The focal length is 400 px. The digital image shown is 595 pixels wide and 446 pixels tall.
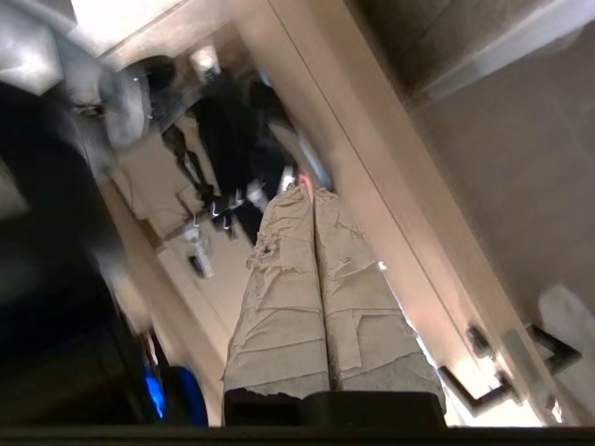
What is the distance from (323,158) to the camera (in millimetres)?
567

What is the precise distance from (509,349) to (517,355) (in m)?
0.02

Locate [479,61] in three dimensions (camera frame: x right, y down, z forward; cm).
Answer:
(22.9, -20.4, 52.0)

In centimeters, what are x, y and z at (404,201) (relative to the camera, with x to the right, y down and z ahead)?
(14.4, -2.9, 55.6)

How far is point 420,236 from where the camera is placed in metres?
0.57

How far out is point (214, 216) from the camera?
596 millimetres

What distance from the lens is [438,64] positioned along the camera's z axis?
0.57 m

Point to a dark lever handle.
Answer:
[503,377]

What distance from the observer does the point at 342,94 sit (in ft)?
1.73

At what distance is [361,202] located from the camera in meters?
0.58

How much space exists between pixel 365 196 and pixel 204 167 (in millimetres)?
237

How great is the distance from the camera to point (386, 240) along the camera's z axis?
58.8 cm

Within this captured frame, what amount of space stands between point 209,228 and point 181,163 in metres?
0.10

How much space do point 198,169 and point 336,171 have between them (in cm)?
20.1

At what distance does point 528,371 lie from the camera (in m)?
0.60
